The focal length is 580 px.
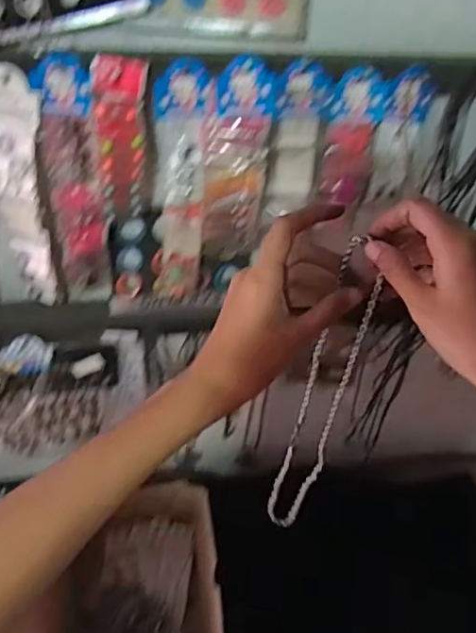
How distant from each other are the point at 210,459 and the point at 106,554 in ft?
0.610

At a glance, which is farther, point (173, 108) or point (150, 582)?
point (150, 582)

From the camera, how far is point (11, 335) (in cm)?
58.5

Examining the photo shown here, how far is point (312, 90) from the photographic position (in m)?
0.460

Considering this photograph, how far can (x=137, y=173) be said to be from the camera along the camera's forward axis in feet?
1.594

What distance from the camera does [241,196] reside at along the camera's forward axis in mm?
509

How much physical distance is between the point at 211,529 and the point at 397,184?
0.485 meters

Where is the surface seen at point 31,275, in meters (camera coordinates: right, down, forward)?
(-0.203, -0.041, 0.568)

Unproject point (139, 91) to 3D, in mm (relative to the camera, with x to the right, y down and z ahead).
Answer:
(-76, -174, 434)

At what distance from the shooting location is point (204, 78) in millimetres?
442

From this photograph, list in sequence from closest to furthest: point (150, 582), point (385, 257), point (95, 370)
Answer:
point (385, 257) → point (95, 370) → point (150, 582)

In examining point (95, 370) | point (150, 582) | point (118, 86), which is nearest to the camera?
point (118, 86)

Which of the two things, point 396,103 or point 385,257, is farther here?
point 396,103

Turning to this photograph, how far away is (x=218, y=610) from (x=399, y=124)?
0.559 m

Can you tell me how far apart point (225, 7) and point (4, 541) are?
0.400 m

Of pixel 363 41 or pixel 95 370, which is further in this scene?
pixel 95 370

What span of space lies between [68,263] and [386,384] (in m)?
0.413

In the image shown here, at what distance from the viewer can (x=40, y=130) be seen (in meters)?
0.441

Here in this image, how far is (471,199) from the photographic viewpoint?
55.2 cm

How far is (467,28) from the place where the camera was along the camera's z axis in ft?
1.647

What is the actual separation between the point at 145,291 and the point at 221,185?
0.158 metres

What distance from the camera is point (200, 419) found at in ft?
1.130

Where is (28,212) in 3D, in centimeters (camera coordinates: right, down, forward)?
(-18.3, -9.2, 50.0)
